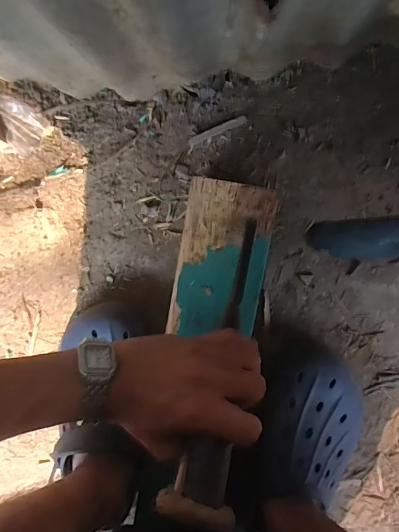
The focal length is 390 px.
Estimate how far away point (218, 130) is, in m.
0.45
